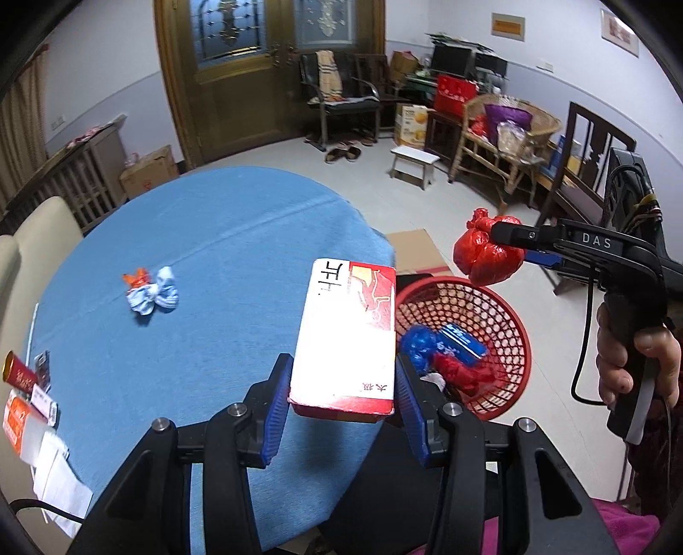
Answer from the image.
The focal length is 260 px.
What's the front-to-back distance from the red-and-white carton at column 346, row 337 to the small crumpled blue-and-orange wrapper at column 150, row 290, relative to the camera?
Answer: Depth difference is 192 millimetres.
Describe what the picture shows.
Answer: A gripper holds a box over a round table with a blue cloth, while a person's hand holds a second gripper with a red bag near a red basket in a furnished room.
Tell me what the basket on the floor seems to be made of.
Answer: It seems to be made of plastic.
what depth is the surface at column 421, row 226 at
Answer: The camera is 1389 millimetres from the surface at column 421, row 226.
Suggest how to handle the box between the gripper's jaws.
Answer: Grip its sides gently without crushing it.
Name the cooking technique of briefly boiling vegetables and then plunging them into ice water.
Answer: Blanching.
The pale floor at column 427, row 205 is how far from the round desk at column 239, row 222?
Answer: About 1373 millimetres.
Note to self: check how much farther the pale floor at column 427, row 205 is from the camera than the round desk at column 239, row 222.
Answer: Just about 1085 millimetres.
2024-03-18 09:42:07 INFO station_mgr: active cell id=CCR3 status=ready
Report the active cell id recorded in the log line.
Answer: The active cell id is CCR3.
